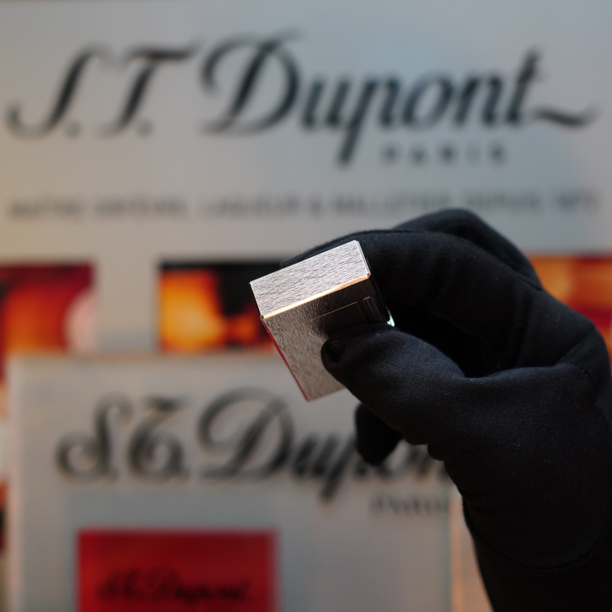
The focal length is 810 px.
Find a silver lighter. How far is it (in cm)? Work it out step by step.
Position in the image: (317, 309)
Endpoints: (288, 366), (354, 240)
Span in pixels = √((354 - 288)² + (366 - 240)²) = 142 px
Real span ≈ 4.5 cm
Depth = focal length × real span / span in pixels = 810 × 4.5 / 142 = 25.7 cm
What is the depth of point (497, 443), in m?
0.266
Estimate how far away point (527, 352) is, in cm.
29.8
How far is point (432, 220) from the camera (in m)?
0.316
